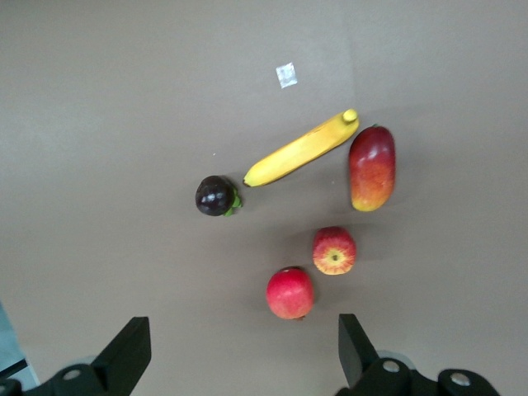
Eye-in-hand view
the banana left/right from fingers	5.9 centimetres to the right
the apple L/R of the fingertips	right
required lateral move for the fruits	right
Image-frame vertical shift to point the jaws at the banana	up
